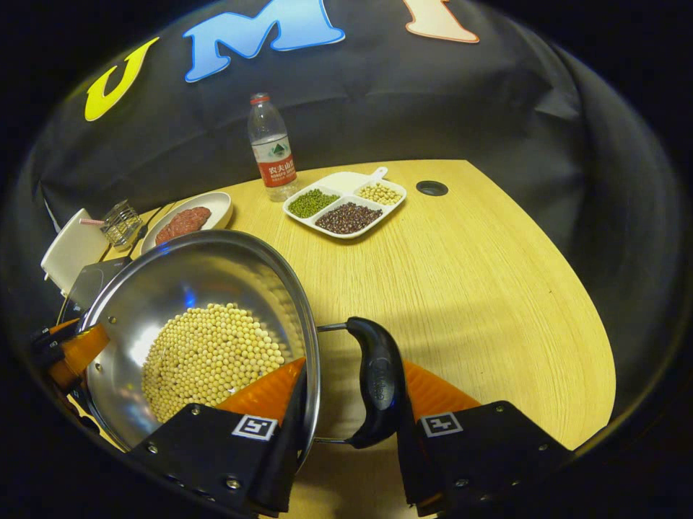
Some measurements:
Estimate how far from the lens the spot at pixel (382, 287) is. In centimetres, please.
About 23.2 centimetres
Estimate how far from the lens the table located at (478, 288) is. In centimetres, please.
About 21.0 centimetres
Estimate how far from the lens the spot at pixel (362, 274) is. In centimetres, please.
About 24.9 centimetres
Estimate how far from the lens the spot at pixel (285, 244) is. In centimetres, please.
About 30.6 centimetres
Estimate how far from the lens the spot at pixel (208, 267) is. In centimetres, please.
About 19.8 centimetres
